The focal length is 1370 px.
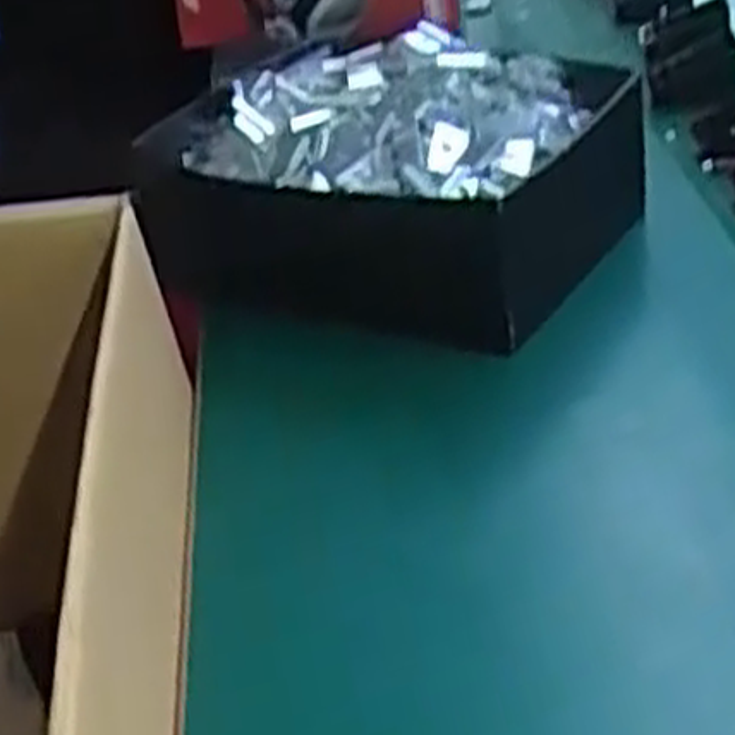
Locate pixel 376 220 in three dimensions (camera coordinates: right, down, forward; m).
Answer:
(0.005, -0.072, 0.672)

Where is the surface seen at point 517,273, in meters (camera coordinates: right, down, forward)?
(0.073, -0.046, 0.667)

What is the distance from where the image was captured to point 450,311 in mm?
688

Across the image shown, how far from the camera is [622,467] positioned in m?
0.600

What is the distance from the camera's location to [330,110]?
2.460 feet

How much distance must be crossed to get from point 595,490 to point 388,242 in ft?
0.546

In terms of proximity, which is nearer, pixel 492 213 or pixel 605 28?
pixel 492 213

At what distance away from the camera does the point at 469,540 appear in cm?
60.9

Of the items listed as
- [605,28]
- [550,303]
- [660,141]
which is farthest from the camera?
[605,28]

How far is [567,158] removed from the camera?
0.691 m

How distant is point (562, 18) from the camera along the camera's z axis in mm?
1167

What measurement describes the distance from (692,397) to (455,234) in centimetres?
13.6

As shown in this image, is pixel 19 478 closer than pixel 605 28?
Yes

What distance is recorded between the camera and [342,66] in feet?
2.539

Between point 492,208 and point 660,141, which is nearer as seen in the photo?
point 492,208

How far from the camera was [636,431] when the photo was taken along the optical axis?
2.035ft

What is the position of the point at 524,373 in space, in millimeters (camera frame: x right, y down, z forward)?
(76, 3, 665)

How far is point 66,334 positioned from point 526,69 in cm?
30.7

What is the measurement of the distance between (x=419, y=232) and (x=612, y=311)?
11.9 cm

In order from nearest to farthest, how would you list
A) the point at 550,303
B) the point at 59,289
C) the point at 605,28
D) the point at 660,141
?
the point at 59,289 < the point at 550,303 < the point at 660,141 < the point at 605,28

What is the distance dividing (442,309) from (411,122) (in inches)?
4.46

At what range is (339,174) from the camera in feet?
2.292

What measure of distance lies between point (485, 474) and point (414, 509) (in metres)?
0.037
